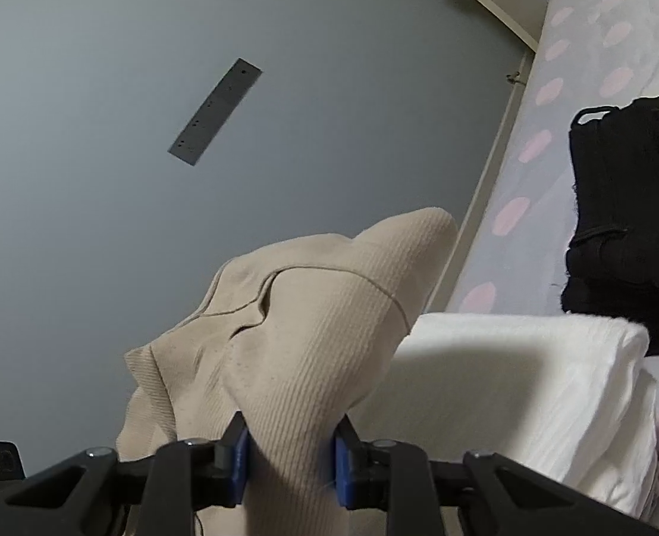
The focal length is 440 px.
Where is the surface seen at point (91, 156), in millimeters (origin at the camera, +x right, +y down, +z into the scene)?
(-730, -368, 1228)

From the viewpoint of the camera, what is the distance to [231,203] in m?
1.36

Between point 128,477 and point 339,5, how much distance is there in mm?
1840

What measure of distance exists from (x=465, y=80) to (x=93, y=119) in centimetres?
145.0

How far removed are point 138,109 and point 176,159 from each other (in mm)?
222

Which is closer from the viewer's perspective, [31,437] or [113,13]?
[31,437]

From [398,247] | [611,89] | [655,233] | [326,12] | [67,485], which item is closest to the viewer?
[67,485]

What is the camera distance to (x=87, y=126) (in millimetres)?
1227

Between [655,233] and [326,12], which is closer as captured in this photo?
[655,233]

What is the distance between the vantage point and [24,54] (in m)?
1.15

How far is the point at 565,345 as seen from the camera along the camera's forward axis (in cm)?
20.0

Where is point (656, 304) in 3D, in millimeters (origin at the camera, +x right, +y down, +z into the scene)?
(276, 21, 301)

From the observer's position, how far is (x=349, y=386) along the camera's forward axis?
11.9 cm

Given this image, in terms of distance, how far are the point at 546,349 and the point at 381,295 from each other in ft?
0.40

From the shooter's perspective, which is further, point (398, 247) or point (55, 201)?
point (55, 201)

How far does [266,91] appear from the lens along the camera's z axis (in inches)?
56.49

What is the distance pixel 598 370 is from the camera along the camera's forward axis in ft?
0.59

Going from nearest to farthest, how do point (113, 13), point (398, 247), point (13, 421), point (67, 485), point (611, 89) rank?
point (67, 485) → point (398, 247) → point (611, 89) → point (13, 421) → point (113, 13)

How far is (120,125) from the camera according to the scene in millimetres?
1265

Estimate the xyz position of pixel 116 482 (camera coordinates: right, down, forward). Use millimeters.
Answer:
(-43, 43, 76)

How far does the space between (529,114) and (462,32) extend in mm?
1307

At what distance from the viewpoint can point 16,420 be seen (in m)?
1.07

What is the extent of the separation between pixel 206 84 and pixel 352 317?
1.45 metres
